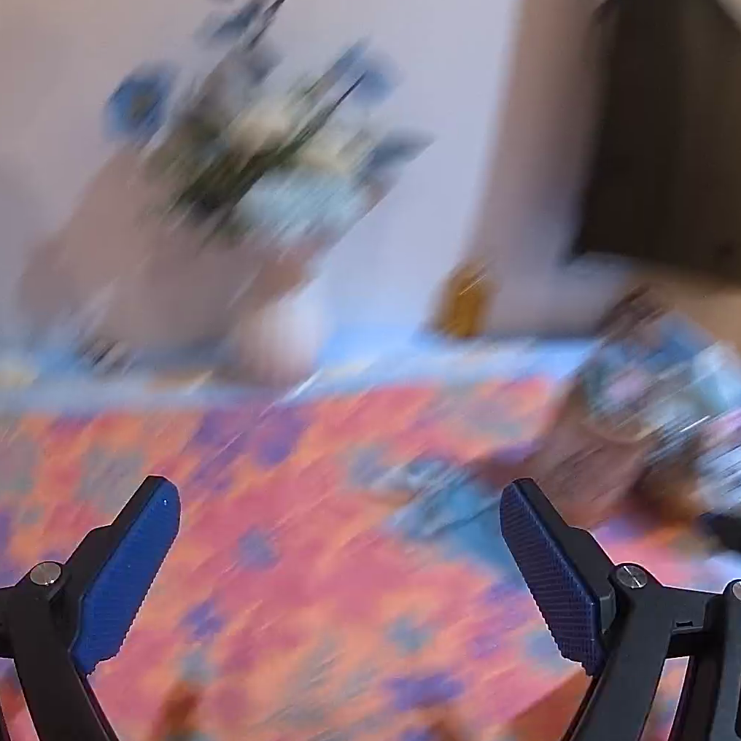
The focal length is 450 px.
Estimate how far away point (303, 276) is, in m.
0.404
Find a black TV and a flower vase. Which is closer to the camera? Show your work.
Black TV: pixel (691, 182), depth ≈ 49.3 cm
Flower vase: pixel (277, 337), depth ≈ 40.8 cm
Depths: 40.8 < 49.3
Answer: flower vase
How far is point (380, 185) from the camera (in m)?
0.481
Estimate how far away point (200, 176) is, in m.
0.353
